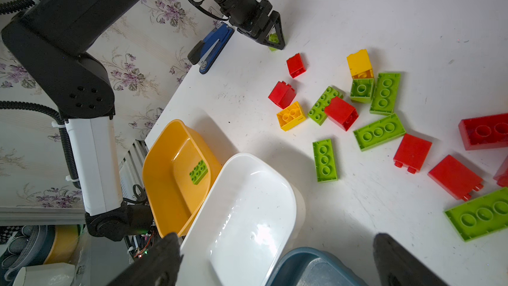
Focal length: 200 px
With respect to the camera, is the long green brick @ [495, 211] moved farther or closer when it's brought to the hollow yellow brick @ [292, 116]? farther
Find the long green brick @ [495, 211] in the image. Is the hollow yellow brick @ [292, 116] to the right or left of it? left
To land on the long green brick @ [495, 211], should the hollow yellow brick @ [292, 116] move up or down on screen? down
